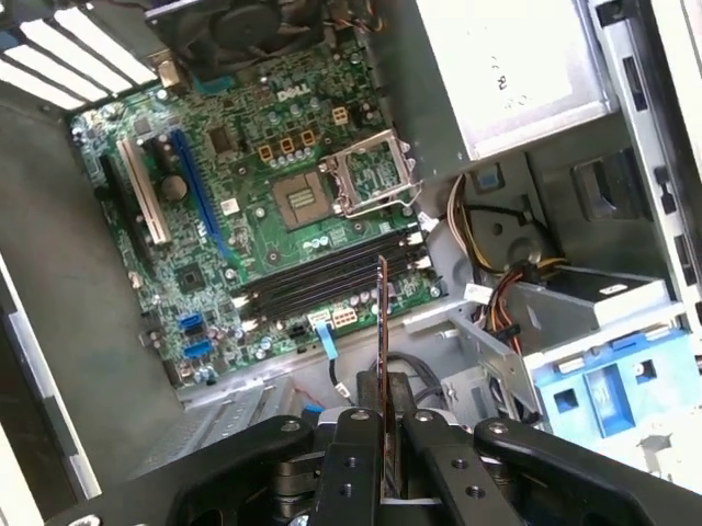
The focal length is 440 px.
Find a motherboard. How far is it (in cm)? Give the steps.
Pixel: (249, 240)
Edge pixels: (121, 254), (405, 161)
Apparent span = sqrt((405 - 121)^2 + (254 - 161)^2) = 299 px
Real span: about 24.5 cm
Distance = focal length * real span / apparent span = 440 * 24.5 / 299 = 36.1 cm
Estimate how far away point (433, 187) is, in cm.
37.3
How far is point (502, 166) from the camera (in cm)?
37.2
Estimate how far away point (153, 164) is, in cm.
35.3
